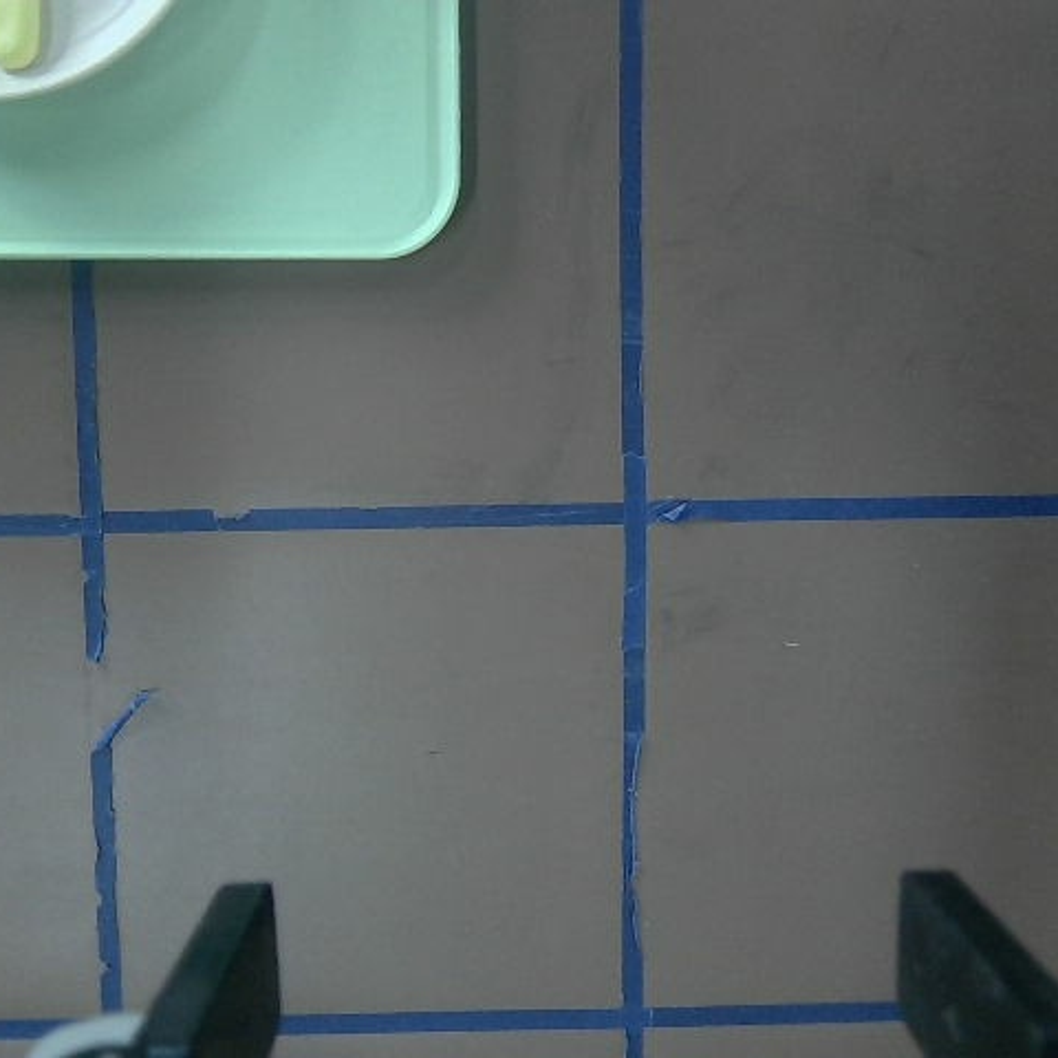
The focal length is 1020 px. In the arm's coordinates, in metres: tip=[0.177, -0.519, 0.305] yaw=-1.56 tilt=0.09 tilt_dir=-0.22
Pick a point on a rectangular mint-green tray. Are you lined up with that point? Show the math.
Rectangular mint-green tray: pixel (267, 126)
Where the gripper would land: (524, 650)
Gap right in the picture ≈ -0.107 m
Gap up in the picture ≈ 0.231 m
Picture right, in the arm's axes = (cos(yaw), sin(yaw)) = (cos(-1.56), sin(-1.56)) = (0.011, -1.000)
Picture up, in the arm's axes = (-sin(yaw), cos(yaw)) = (1.000, 0.011)
Move = gap right × picture right + gap up × picture up = -0.107 × (0.011, -1.000) + 0.231 × (1.000, 0.011) = (0.230, 0.110) m
New position = tip + move = (0.177, -0.519) + (0.230, 0.110) = (0.407, -0.409) m
Length of the move = √(0.230² + 0.110²) = 0.255 m
Lined up (within 0.02 m)? 0.255 ≥ 0.02, so no
